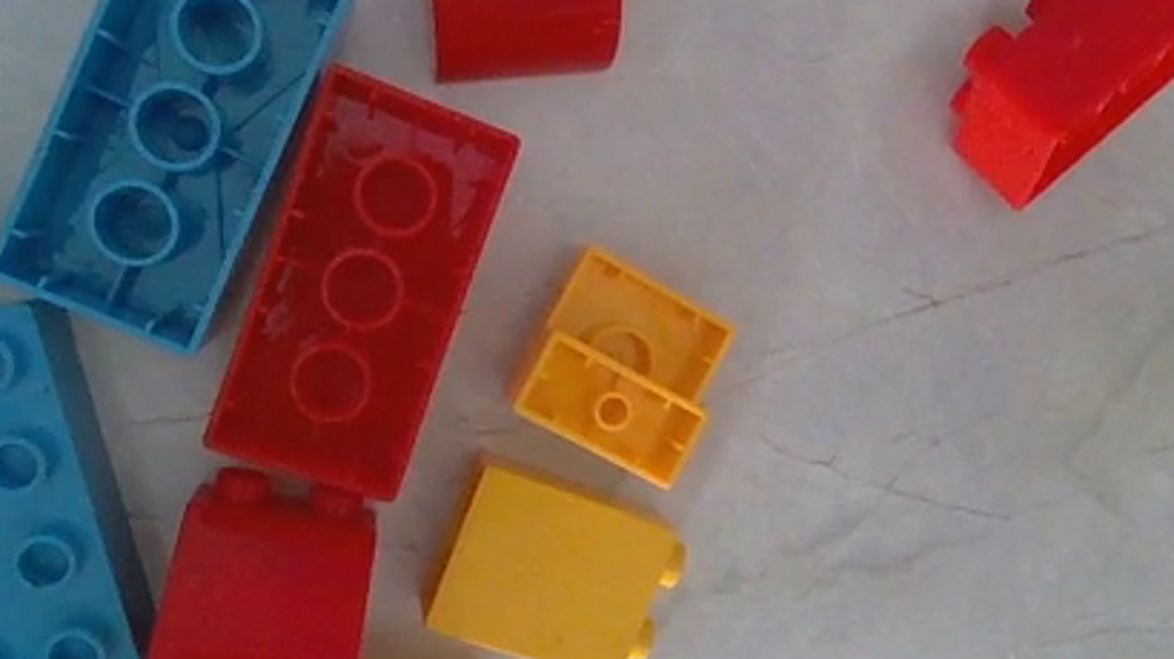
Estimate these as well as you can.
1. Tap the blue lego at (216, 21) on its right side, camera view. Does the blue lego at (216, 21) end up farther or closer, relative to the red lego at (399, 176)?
Farther
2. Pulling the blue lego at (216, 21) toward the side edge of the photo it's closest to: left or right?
Left
